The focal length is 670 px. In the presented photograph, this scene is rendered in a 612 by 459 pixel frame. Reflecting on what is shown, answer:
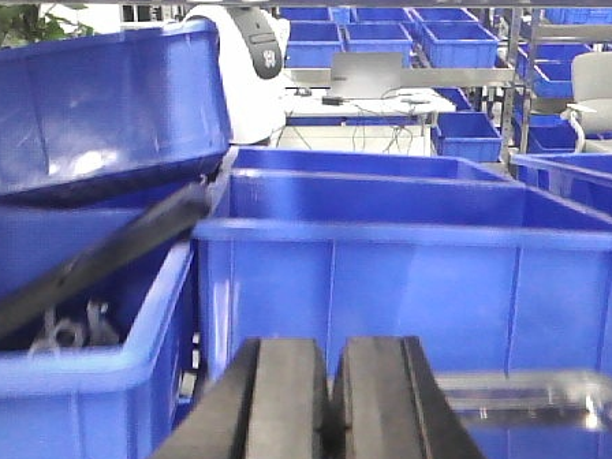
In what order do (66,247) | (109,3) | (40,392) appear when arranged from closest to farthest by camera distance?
(40,392) < (66,247) < (109,3)

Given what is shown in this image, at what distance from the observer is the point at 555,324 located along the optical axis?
71.1cm

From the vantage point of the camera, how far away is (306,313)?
702 millimetres

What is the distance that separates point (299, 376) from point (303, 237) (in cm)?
55.8

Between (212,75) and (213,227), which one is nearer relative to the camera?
(213,227)

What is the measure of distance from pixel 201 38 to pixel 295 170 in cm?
44.0

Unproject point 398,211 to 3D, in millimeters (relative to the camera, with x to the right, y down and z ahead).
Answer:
(137, -27, 1002)

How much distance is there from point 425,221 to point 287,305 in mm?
380

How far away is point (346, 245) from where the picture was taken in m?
0.680

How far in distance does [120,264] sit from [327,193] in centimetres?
40.2

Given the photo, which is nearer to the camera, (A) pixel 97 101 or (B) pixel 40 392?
(B) pixel 40 392

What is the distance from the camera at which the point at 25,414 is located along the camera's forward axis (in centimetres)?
40.4

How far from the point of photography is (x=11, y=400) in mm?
399

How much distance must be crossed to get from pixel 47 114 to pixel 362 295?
46.0cm

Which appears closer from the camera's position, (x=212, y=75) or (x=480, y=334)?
(x=480, y=334)

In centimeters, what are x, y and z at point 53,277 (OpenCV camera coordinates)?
(-24.4, 4.7, 66.7)

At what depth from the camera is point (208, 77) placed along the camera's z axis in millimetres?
880

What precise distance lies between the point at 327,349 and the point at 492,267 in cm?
19.0

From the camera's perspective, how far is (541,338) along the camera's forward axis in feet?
2.347

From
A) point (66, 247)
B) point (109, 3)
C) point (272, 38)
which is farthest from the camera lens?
point (272, 38)

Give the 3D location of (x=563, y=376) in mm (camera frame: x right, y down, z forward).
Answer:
(265, 151, 706)

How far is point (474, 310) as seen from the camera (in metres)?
0.705

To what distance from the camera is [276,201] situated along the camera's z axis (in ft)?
3.225
